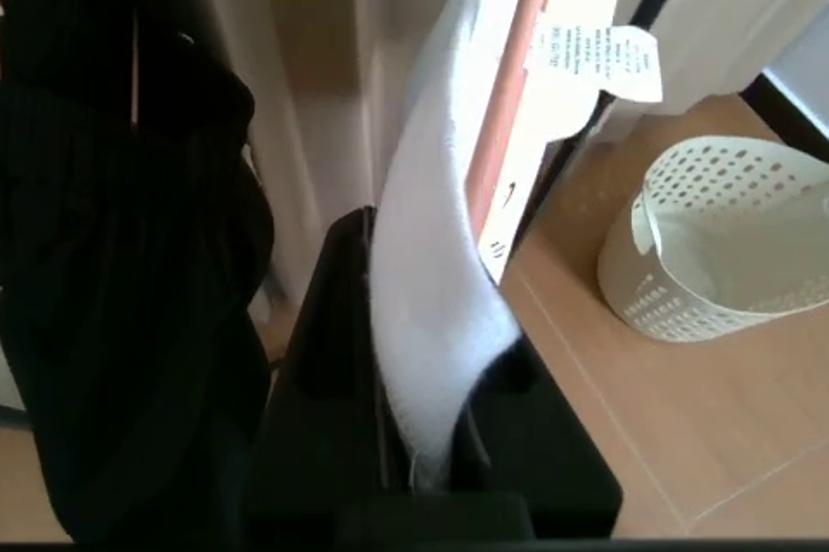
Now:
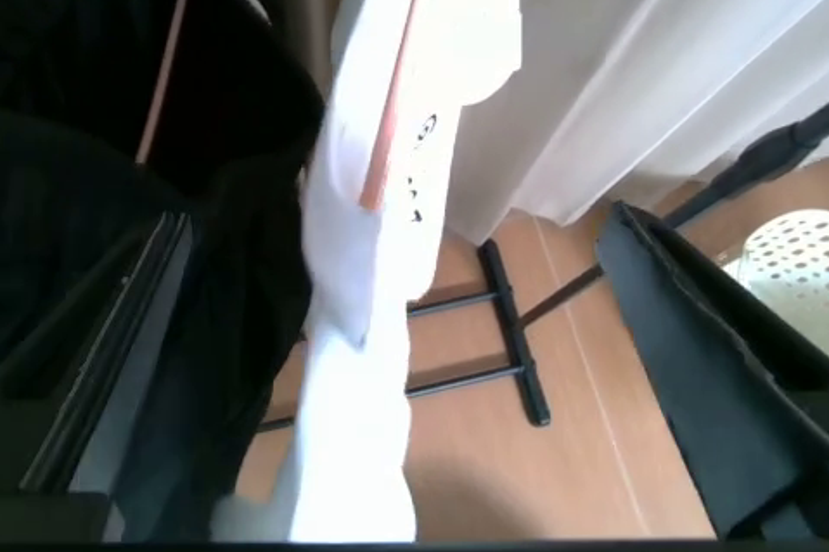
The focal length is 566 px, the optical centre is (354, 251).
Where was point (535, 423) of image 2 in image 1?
hidden
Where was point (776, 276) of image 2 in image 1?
[689, 204]
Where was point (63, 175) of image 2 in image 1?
[100, 140]
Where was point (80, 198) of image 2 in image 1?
[112, 154]
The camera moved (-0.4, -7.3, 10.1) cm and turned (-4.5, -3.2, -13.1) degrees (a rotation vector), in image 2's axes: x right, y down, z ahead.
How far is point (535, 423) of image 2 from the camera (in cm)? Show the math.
In image 1: hidden, so can't triangulate
Depth by eye ≈ 115.2 cm
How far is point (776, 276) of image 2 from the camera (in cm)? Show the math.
In image 1: (689, 204)
Lens distortion: small
Without the rotation = (689, 204) rotated by (4.5, 3.2, 13.1) degrees = (742, 241)
Parallax in y = 241 - 276 = -35 px
Pixels from centre = 241 - 251 = -10 px
Depth = (focal length · move down - pixels from centre · move ahead) / parallax = (566 · (-7.3) - (-10) · 10.1) / (-35) = (-4131.8 - (-101)) / (-35) = -4030.8 / (-35) = 115.2 cm
